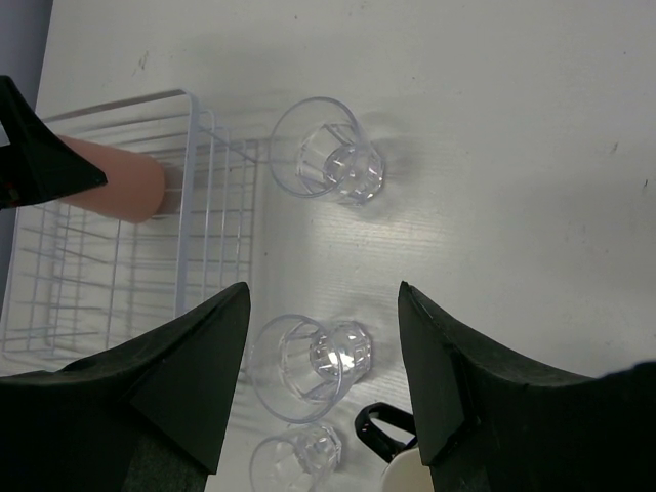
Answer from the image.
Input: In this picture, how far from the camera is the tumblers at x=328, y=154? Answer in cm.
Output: 42.1 centimeters
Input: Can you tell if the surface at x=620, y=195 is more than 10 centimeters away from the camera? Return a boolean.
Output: true
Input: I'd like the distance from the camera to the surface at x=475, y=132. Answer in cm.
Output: 36.0 centimeters
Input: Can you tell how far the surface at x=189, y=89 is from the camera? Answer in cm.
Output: 51.5 centimeters
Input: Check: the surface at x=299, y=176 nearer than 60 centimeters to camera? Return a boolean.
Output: true
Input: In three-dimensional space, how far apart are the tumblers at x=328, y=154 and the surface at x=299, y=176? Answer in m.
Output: 0.040 meters
